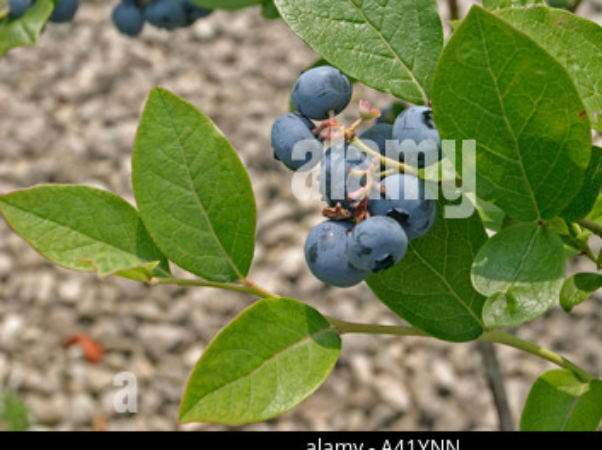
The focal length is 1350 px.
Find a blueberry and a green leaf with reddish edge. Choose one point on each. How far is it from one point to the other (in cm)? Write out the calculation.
Blueberry: pixel (406, 205), depth ~ 28.6 cm
Green leaf with reddish edge: pixel (512, 116), depth ~ 27.7 cm
Offset across the image ~ 2.8 cm
Depth offset = 28.6 - 27.7 = 0.9 cm
Distance = sqrt(offset across the image**2 + depth offset**2) = sqrt(2.8**2 + 0.9**2) = 2.9 cm
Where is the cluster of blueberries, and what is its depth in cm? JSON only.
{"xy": [357, 178], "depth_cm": 28.7}
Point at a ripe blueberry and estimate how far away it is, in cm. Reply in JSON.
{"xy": [331, 254], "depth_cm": 29.5}
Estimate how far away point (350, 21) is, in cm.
30.3
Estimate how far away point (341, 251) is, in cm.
29.4
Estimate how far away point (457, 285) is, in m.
0.32
